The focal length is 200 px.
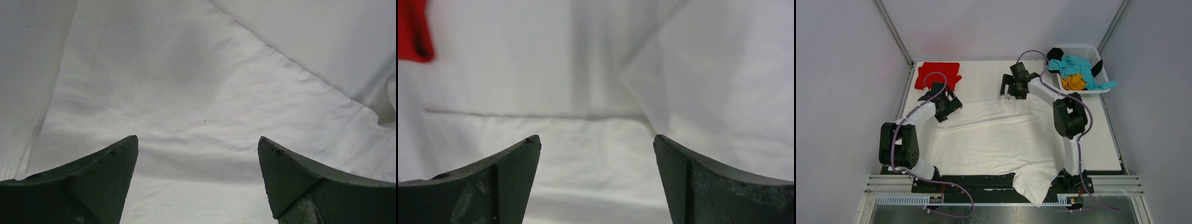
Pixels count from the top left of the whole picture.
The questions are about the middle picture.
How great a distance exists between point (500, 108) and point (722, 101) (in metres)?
0.260

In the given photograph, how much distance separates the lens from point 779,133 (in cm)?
16.2

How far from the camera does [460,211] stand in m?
0.064

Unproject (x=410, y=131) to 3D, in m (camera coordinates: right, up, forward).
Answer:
(-0.363, -0.034, 0.385)

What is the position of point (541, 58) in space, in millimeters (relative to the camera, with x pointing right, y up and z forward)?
(-64, 63, 226)

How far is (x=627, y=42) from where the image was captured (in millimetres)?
186

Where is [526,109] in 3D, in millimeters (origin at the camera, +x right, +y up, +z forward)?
(-90, 6, 256)

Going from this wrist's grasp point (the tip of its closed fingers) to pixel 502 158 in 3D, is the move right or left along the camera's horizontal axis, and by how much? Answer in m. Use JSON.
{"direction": "left", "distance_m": 0.046}

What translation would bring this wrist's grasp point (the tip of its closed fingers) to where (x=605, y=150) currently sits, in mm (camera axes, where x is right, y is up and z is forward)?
(9, -22, 79)

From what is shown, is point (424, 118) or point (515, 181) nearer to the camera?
point (515, 181)

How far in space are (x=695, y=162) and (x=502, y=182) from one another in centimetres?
8.8

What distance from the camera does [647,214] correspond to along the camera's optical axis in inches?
9.14

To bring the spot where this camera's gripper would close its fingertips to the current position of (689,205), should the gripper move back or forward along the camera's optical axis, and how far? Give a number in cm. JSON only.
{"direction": "back", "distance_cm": 5.7}

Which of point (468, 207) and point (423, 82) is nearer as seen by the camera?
point (468, 207)

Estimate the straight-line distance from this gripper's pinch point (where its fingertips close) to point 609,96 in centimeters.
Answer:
7.0

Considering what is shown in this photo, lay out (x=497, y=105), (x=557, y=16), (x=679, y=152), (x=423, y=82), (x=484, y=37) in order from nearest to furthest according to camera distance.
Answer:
1. (x=679, y=152)
2. (x=557, y=16)
3. (x=484, y=37)
4. (x=497, y=105)
5. (x=423, y=82)

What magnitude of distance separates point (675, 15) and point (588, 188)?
0.689 ft

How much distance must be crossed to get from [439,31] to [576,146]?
0.247 metres

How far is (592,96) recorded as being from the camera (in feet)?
0.706

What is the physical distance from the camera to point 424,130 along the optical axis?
364mm

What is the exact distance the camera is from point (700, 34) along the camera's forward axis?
162 mm

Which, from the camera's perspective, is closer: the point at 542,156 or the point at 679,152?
the point at 679,152

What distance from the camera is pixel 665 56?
0.580 feet

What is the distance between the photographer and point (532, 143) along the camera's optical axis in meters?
0.132

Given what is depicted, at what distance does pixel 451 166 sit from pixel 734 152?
43.8 centimetres

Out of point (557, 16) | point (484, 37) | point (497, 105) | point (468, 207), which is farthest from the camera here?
point (497, 105)

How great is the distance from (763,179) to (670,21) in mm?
140
